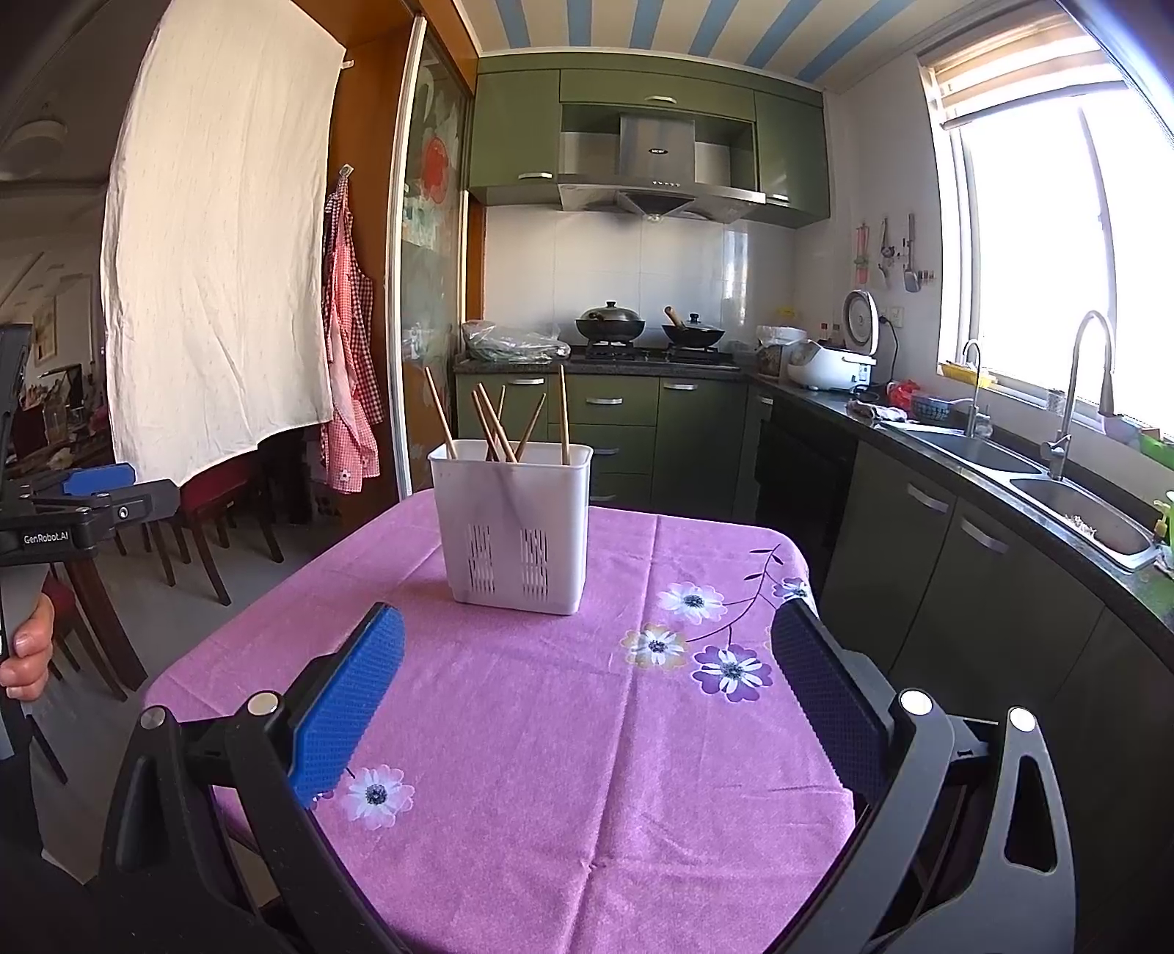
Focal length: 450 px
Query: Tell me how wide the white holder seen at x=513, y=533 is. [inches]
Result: Roughly 5.4 inches
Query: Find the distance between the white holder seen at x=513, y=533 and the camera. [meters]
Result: Roughly 0.403 meters
